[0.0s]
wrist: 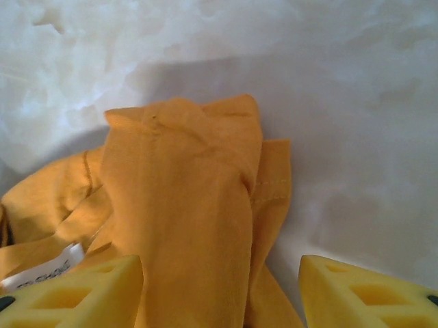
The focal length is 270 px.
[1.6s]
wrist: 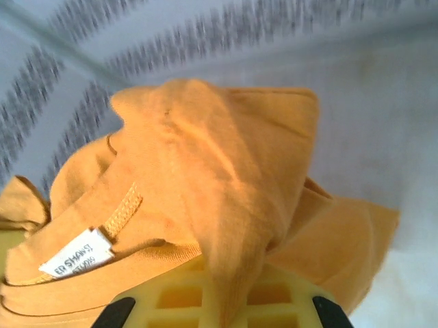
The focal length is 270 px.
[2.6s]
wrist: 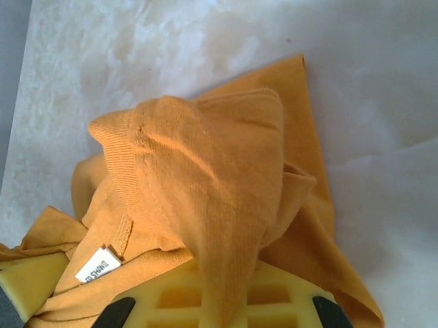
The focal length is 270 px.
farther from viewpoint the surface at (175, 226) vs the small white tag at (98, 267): The small white tag at (98, 267).
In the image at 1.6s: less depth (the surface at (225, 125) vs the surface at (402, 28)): The surface at (225, 125).
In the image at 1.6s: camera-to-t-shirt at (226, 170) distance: 6.3 cm.
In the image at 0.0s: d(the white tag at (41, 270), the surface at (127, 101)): 9.0 cm.
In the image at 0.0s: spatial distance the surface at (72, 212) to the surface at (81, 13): 10.9 cm.
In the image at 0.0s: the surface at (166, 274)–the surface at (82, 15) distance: 14.5 cm.
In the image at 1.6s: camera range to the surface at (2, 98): 56.8 cm.
